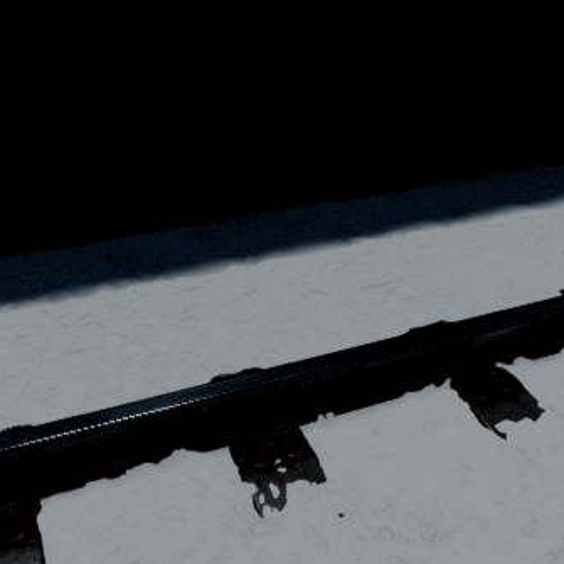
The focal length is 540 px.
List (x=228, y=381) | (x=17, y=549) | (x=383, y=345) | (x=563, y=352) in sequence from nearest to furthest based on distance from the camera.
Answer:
(x=17, y=549), (x=228, y=381), (x=383, y=345), (x=563, y=352)

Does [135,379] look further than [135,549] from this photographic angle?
Yes

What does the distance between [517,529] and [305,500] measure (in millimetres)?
597

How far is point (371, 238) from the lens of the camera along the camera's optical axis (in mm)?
3259

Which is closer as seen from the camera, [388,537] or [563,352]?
[388,537]

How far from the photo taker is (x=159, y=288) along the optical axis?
2.68m

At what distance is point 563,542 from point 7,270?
8.84 feet

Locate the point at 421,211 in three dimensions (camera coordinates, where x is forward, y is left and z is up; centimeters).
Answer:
(363, -88, 45)

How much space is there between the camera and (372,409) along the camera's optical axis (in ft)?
6.29

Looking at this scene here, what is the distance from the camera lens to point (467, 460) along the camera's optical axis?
1766 mm

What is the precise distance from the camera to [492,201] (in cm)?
375

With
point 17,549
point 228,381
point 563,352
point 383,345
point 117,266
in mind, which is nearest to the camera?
point 17,549

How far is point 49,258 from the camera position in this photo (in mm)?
2913

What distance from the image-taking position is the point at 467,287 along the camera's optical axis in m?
2.64

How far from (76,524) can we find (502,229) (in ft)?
9.29

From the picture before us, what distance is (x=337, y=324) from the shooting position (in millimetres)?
2321

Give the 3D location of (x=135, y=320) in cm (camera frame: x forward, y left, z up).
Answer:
(233, 66, -18)

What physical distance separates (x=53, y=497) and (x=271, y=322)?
1125mm

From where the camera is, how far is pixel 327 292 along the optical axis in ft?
8.60

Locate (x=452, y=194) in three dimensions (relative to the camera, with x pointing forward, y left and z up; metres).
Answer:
(3.84, -1.13, 0.58)

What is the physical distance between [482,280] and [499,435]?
3.33ft

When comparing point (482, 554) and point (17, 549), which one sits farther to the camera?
point (482, 554)

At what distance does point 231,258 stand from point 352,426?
1413 mm
